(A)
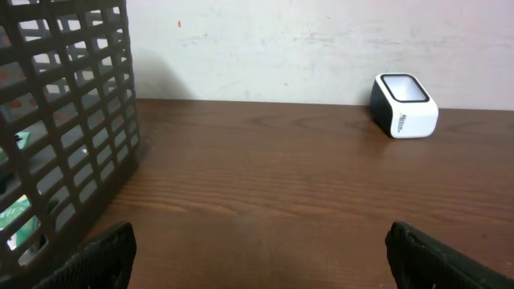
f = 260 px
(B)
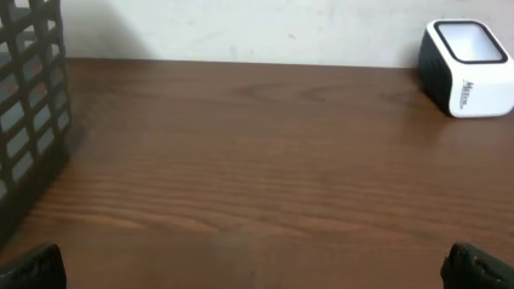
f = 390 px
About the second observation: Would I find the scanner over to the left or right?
Right
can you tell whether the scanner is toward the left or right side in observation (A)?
Right
